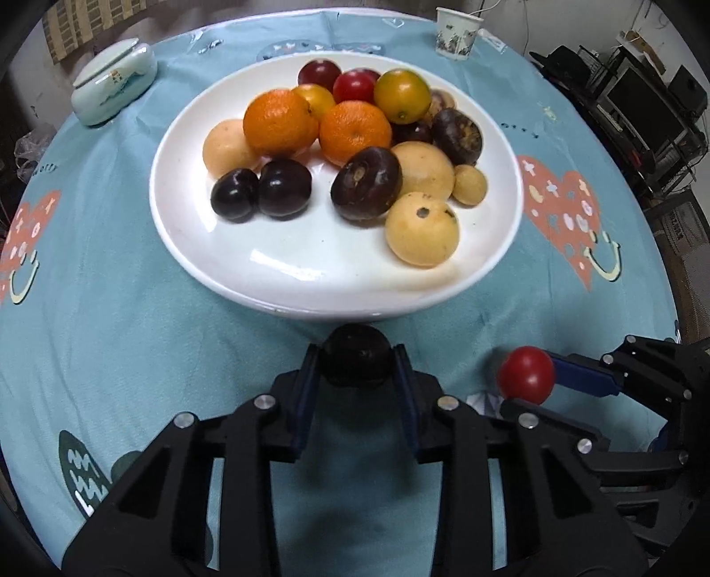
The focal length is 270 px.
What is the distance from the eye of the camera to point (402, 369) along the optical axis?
9.9cm

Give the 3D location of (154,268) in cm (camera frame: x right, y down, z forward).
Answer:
(-12.5, -0.8, 13.6)

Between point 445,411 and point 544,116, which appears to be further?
point 544,116

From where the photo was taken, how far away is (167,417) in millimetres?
109

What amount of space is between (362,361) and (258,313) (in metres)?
0.06

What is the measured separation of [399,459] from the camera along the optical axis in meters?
0.12

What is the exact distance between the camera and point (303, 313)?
0.11 meters

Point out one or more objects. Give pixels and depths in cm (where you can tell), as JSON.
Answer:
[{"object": "paper cup", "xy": [457, 33]}, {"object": "lidded pale green ceramic dish", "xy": [113, 80]}, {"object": "white plate", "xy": [310, 302], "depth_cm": 11.4}, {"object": "dark plum", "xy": [355, 349], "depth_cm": 11.3}]

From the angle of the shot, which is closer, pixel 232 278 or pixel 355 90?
pixel 232 278

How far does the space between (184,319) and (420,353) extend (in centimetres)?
13.1

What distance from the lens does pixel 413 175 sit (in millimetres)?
139

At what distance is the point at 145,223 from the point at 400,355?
0.18 metres

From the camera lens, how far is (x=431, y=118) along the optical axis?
164 millimetres

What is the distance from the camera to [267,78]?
0.605 ft

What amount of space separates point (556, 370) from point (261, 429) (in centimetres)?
14.0

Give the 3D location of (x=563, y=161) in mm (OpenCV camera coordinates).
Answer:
(237, -136, 220)

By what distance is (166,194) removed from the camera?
128mm

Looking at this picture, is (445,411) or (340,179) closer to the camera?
(445,411)
